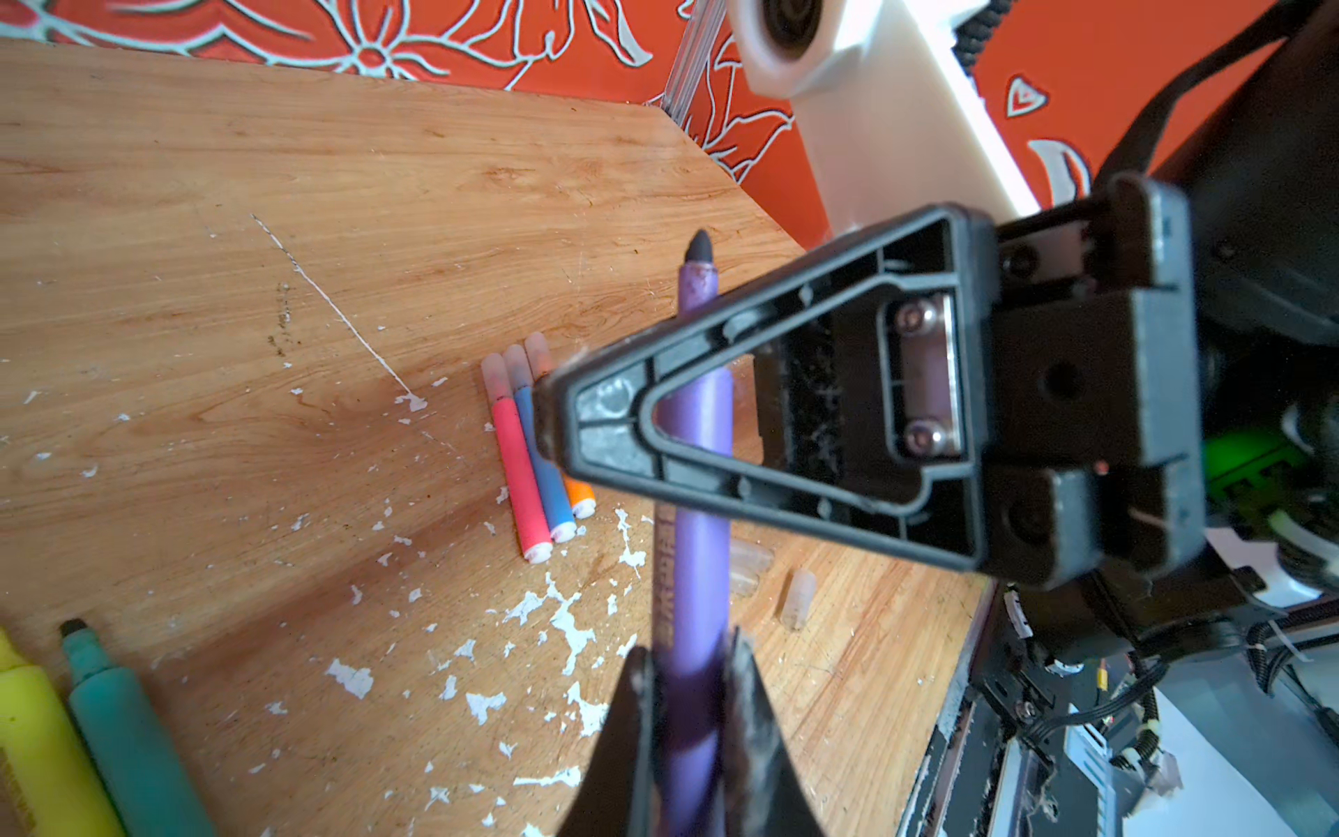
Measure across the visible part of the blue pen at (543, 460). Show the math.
Actual size ≈ 13.4 cm
Edge pixels: (512, 344), (566, 541)
Size in pixels = √((566 − 512)² + (541 − 344)²) = 204 px
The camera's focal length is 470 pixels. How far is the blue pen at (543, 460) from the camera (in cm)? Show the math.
Distance = focal length × actual size ÷ size in pixels = 470 × 13.4 ÷ 204 = 30.9 cm
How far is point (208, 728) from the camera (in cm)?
17.5
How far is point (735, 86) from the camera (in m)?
0.737
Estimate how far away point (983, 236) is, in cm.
9.1
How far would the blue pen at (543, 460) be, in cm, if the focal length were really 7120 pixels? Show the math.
Distance = focal length × actual size ÷ size in pixels = 7120 × 13.4 ÷ 204 = 467.7 cm
